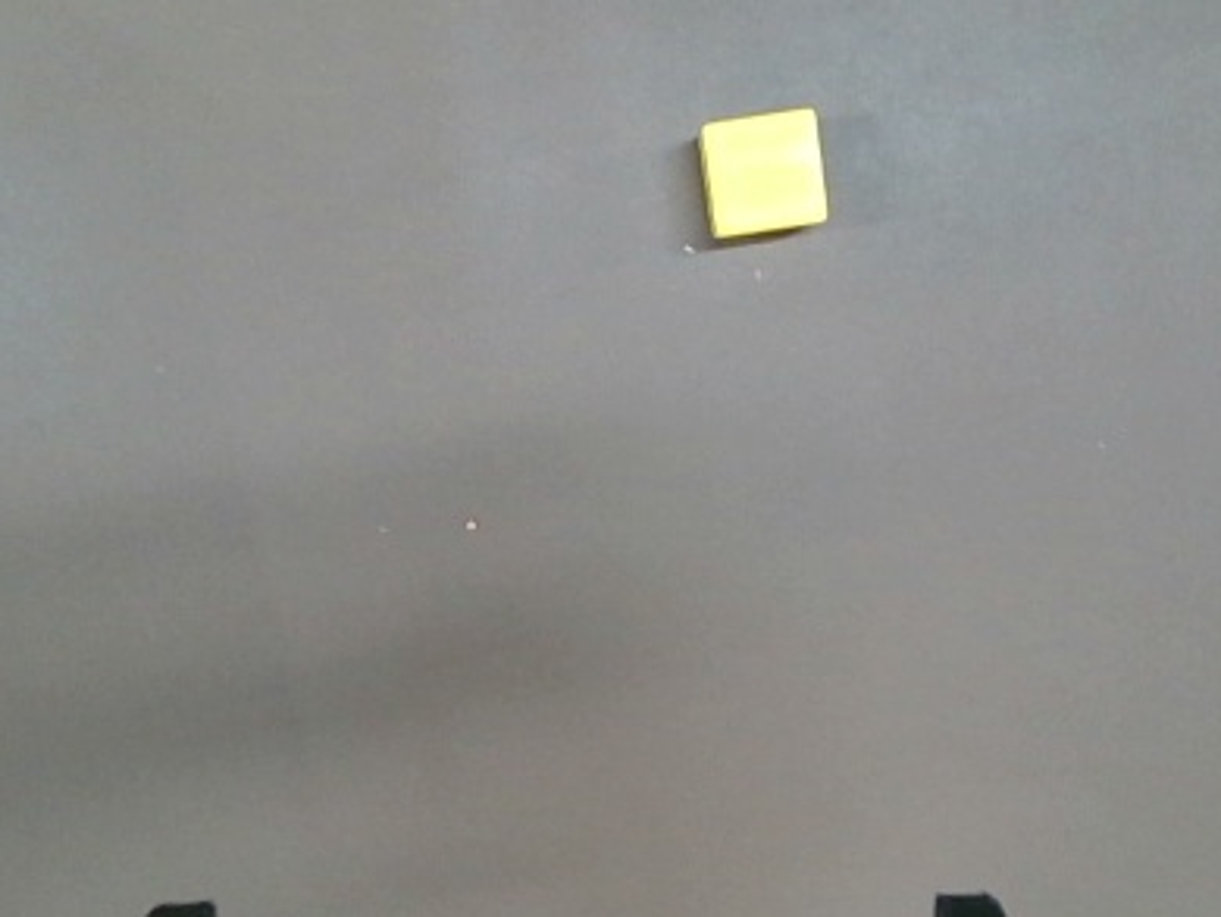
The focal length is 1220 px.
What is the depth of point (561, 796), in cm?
63.3
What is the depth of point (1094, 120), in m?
0.571
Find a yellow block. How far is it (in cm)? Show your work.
Position in the image: (759, 161)
Opposite edges: (704, 182), (822, 166)
Apparent size = √((822 − 704)² + (182 − 166)²) = 119 px
Actual size ≈ 5.2 cm
Depth = focal length × actual size ÷ apparent size = 1220 × 5.2 ÷ 119 = 53.3 cm
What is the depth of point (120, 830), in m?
0.638
